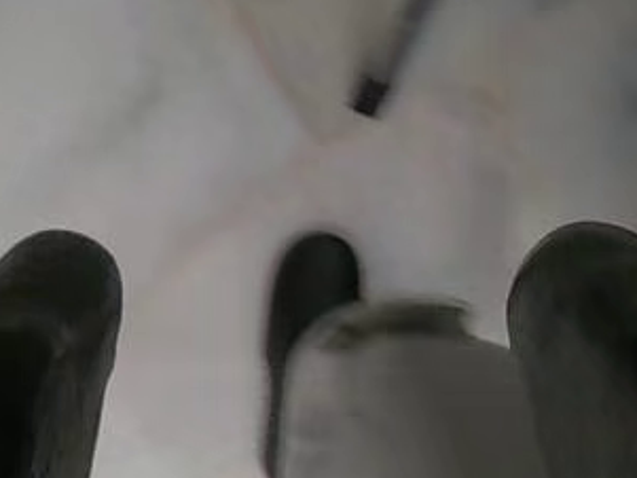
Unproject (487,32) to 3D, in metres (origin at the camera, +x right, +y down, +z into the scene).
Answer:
(0.119, -0.146, 0.609)

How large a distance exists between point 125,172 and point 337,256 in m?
0.161

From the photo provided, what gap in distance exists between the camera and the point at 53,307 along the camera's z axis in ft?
0.265

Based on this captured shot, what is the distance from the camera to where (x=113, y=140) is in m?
0.588

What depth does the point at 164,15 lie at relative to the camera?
1.925ft

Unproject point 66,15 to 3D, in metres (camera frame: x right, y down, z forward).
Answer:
(-0.176, -0.156, 0.579)

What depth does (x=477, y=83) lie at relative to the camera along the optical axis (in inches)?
24.04

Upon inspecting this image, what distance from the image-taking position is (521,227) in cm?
62.2

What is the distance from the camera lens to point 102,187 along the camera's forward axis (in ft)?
1.934

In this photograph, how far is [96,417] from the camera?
9.4cm

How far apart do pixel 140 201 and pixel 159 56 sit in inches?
4.08

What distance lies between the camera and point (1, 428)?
0.064 m

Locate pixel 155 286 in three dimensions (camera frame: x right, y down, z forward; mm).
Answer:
(-117, 34, 597)

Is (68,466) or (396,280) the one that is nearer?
(68,466)

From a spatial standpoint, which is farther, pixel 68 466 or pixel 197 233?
pixel 197 233

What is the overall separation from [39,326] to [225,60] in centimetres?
53.5

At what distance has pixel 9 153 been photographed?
0.580 m

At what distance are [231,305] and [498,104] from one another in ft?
0.781

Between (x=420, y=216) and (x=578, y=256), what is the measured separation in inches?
20.48

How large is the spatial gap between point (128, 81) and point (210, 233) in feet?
0.400

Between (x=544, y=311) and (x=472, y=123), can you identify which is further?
(x=472, y=123)
